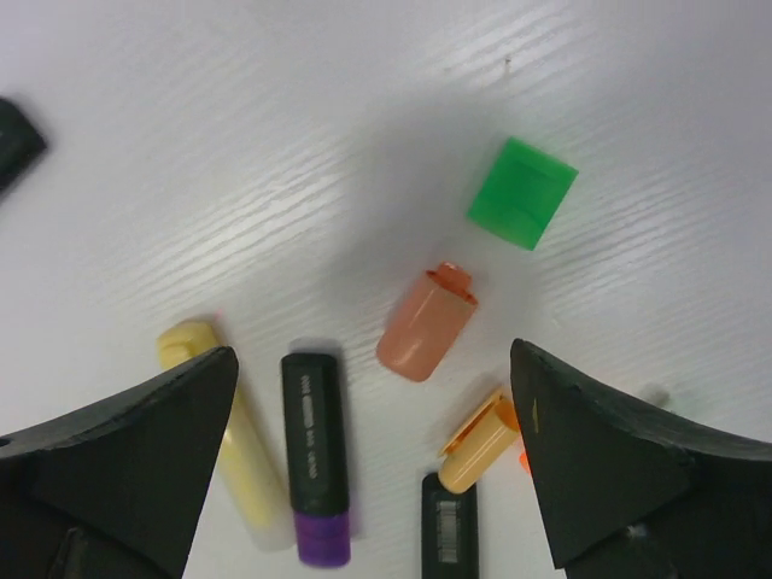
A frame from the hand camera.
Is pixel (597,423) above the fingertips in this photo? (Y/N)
N
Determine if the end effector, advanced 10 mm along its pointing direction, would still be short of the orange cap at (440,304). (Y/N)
Y
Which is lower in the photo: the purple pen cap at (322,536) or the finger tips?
the purple pen cap at (322,536)
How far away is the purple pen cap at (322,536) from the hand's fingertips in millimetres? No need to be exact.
113 mm
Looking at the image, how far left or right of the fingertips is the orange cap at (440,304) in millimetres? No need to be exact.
24 mm right
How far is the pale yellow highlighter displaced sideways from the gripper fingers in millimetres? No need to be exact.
54 mm left
